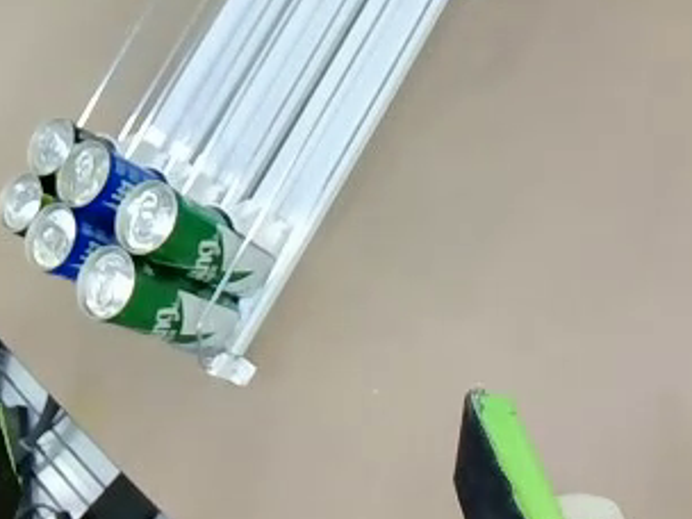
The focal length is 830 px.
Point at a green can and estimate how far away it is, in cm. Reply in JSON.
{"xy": [124, 294], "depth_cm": 53.7}
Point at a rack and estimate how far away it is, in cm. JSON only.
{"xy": [260, 110], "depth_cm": 71.2}
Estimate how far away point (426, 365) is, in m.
0.556
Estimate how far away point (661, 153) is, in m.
0.517
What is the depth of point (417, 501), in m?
0.521
